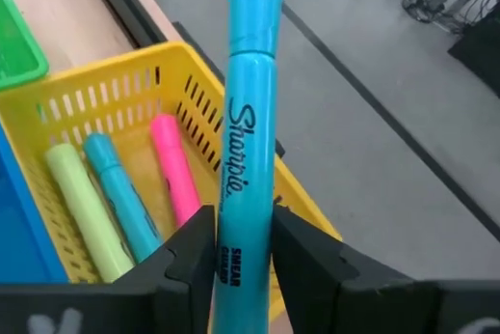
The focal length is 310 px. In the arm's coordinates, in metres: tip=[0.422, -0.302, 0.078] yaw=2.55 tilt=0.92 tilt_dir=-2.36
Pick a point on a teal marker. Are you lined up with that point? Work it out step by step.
Teal marker: pixel (247, 131)
Where the gripper would land if lowered straight down: (242, 215)
Gap right in the picture ≈ -0.008 m
Gap up in the picture ≈ 0.014 m
Picture right, in the arm's axes = (cos(yaw), sin(yaw)) = (cos(2.55), sin(2.55)) = (-0.830, 0.558)
Picture up, in the arm's axes = (-sin(yaw), cos(yaw)) = (-0.558, -0.830)
Move = gap right * picture right + gap up * picture up = -0.008 * (-0.830, 0.558) + 0.014 * (-0.558, -0.830) = (-0.001, -0.016) m
New position = tip + move = (0.422, -0.302) + (-0.001, -0.016) = (0.421, -0.318) m
Distance to move = sqrt((-0.001)^2 + (-0.016)^2) = 0.016 m
Lined up (within 0.02 m)? 0.016 < 0.02, so yes
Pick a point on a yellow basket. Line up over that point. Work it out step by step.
Yellow basket: pixel (191, 93)
Where the gripper would land if lowered straight down: (242, 215)
Gap right in the picture ≈ -0.013 m
Gap up in the picture ≈ 0.100 m
Picture right, in the arm's axes = (cos(yaw), sin(yaw)) = (cos(2.55), sin(2.55)) = (-0.830, 0.558)
Picture up, in the arm's axes = (-sin(yaw), cos(yaw)) = (-0.558, -0.830)
Move = gap right * picture right + gap up * picture up = -0.013 * (-0.830, 0.558) + 0.100 * (-0.558, -0.830) = (-0.045, -0.090) m
New position = tip + move = (0.422, -0.302) + (-0.045, -0.090) = (0.377, -0.392) m
Distance to move = sqrt((-0.045)^2 + (-0.090)^2) = 0.101 m
Lined up before moving (within 0.02 m)? 0.101 >= 0.02, so no
